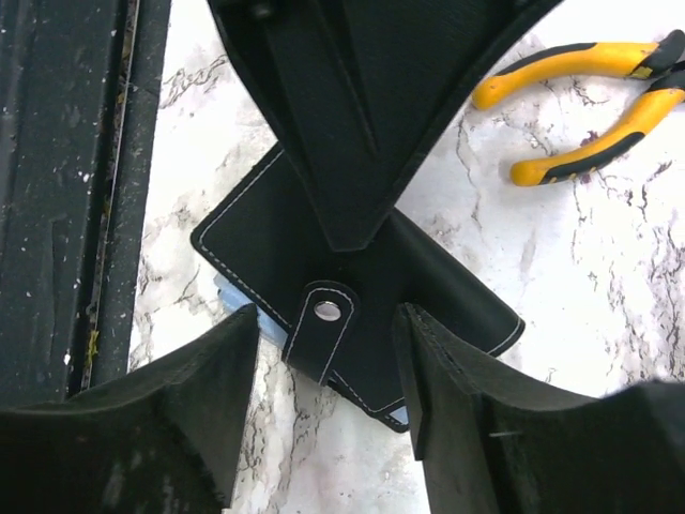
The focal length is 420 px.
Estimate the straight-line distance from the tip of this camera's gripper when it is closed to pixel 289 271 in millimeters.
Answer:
21

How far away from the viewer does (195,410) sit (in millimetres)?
88

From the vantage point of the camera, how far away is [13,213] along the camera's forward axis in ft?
0.67

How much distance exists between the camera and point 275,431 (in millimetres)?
193

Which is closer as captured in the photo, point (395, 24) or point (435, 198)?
point (395, 24)

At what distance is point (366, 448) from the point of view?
191 millimetres

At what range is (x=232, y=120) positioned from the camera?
20.2 cm

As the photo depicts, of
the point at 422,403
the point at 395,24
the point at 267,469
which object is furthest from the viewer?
the point at 267,469

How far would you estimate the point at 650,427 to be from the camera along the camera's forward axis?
3.3 cm

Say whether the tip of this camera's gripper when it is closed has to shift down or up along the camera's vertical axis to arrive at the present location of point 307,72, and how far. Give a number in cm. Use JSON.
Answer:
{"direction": "up", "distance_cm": 6.5}

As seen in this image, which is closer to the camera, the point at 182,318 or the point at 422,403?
the point at 422,403

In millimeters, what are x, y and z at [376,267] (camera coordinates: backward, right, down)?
(-142, 10, 2)

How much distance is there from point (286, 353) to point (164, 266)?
7.8 centimetres

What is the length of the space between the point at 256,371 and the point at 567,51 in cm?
20.1

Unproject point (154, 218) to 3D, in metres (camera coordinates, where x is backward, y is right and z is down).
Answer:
(-0.201, -0.092, -0.020)

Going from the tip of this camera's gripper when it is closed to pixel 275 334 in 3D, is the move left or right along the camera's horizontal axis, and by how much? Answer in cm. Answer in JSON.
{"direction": "left", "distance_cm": 2.3}

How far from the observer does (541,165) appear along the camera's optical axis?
17.8cm

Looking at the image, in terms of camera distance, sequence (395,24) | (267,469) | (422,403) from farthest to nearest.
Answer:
(267,469), (422,403), (395,24)

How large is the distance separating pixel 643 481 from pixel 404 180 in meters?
0.09

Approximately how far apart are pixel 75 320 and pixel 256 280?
0.361 ft

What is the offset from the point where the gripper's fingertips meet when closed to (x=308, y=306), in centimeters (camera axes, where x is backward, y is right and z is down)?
(-0.3, -0.8, -0.3)

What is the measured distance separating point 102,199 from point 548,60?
220 mm

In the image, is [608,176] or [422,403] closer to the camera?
[422,403]

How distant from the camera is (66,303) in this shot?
20.1 cm

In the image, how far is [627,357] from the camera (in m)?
0.19

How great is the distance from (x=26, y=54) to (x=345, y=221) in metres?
0.20

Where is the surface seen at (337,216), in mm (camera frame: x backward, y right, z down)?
(-128, -3, -13)
